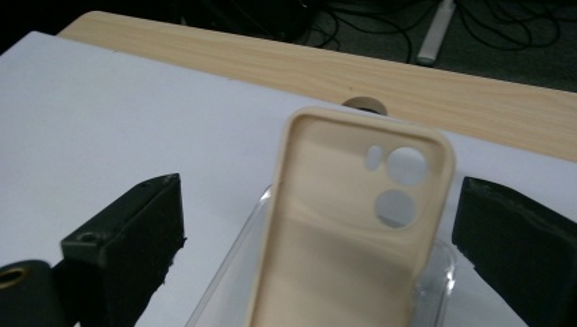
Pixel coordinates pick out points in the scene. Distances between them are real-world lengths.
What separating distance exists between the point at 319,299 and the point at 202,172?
16.4 cm

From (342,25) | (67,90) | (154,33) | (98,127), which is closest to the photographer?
(98,127)

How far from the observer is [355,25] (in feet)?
4.154

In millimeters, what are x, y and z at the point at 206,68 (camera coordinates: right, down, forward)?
(-100, -115, 360)

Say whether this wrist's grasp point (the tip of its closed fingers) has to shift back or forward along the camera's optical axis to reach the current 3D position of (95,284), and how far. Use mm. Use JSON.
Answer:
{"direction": "back", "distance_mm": 56}

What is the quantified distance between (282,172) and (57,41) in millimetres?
496

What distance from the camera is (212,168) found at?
0.889 feet

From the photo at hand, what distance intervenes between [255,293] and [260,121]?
170mm

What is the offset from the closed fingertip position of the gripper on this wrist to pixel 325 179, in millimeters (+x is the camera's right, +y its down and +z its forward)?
(11, 2, 44)

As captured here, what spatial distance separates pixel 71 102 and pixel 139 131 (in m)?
0.128

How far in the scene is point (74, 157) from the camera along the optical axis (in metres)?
0.315

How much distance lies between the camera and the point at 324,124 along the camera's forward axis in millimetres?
154

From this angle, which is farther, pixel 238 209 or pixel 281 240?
pixel 238 209

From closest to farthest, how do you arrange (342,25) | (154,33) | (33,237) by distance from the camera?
(33,237) → (154,33) → (342,25)

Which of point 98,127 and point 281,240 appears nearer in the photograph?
point 281,240

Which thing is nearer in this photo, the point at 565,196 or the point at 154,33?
the point at 565,196

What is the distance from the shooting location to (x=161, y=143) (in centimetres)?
29.9

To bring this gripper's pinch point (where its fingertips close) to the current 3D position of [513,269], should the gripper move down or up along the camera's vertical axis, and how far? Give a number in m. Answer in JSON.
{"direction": "down", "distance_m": 0.019}

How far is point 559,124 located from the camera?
22.8 centimetres

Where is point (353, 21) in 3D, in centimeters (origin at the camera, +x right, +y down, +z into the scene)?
(28.3, -61.8, 128.2)

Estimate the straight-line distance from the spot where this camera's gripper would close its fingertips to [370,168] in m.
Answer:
0.050

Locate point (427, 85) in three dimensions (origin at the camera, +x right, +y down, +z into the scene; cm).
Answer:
(13.4, -7.5, 28.2)

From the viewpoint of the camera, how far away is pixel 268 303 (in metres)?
0.159

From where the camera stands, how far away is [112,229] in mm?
60

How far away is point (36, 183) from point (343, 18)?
130.2cm

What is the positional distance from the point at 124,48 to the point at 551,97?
497 millimetres

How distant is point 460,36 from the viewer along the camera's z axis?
45.22 inches
